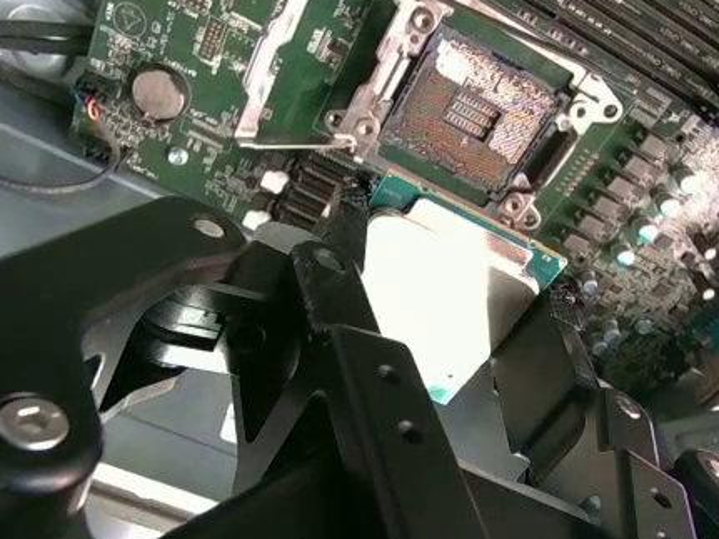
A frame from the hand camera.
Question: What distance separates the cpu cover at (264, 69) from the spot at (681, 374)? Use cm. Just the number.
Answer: 23.0

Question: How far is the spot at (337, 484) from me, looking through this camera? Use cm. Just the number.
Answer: 7.7

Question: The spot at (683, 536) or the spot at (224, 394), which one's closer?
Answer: spot at (683, 536)

